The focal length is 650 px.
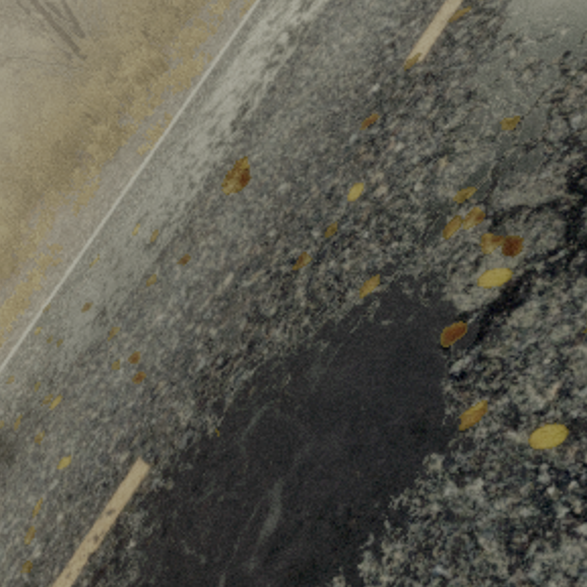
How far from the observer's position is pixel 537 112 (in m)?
4.19

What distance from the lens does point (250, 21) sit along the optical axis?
8358 mm

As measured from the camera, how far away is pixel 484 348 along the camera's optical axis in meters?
3.35

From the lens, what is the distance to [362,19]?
629 cm

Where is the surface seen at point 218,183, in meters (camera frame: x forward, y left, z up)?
(6.13, 0.72, 0.96)

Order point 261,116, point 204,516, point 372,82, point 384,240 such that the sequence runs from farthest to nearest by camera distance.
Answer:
1. point 261,116
2. point 372,82
3. point 384,240
4. point 204,516

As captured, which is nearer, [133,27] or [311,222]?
[311,222]

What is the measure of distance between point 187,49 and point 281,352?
268 inches

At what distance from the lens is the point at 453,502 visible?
291 centimetres

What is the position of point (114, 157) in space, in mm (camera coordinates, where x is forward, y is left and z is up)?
(9215, 2522, 1847)

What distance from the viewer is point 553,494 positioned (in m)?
2.73

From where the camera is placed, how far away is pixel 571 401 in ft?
9.69

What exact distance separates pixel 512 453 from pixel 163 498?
6.86 feet

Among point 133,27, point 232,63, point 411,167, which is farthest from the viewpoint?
point 133,27

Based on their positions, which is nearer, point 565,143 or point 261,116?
point 565,143

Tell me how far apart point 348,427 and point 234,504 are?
78 centimetres

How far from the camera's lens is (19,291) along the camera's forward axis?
816 centimetres

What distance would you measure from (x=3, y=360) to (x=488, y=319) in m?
5.96

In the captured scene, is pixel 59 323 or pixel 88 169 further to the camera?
pixel 88 169

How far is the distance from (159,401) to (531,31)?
335 cm

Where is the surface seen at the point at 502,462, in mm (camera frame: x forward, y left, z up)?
(2922, -891, -748)

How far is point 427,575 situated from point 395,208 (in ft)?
7.77

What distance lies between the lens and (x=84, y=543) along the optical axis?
13.3 ft
